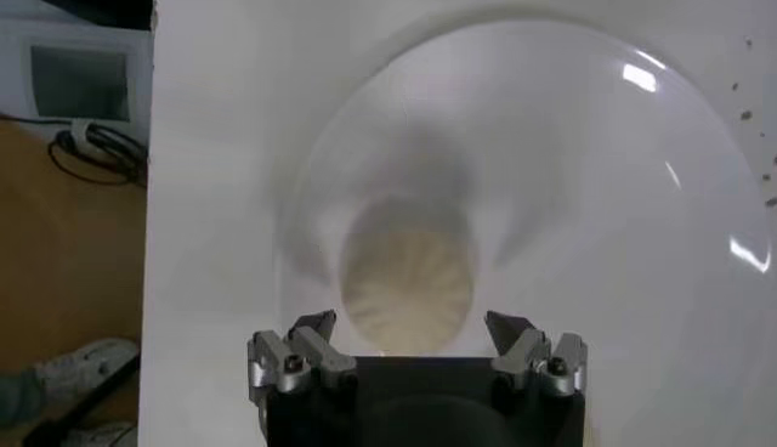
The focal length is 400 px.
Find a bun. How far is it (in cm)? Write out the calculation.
Position in the image: (404, 276)
Opposite edges: (342, 292), (471, 292)
Span in the image = 471 - 342 = 129 px
Real span ≈ 8.7 cm
Distance = focal length · real span / span in the image = 400 · 8.7 / 129 = 27.0 cm
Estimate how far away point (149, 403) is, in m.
0.261
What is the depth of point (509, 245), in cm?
27.2
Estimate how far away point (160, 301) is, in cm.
25.9
